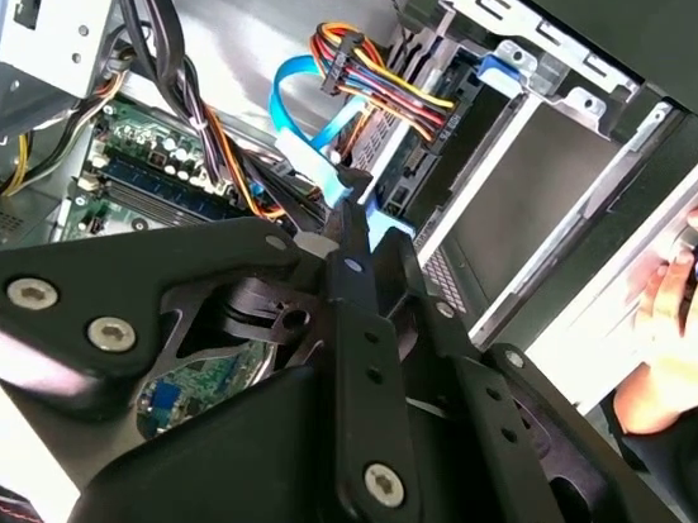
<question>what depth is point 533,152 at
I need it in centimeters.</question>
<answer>30.0 cm</answer>
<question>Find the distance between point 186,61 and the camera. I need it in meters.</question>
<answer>0.268 m</answer>
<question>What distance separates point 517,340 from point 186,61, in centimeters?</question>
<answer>22.3 cm</answer>
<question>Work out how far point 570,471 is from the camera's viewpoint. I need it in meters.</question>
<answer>0.099 m</answer>
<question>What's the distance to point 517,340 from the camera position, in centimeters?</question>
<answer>23.7 cm</answer>
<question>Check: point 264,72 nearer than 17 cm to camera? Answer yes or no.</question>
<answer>no</answer>
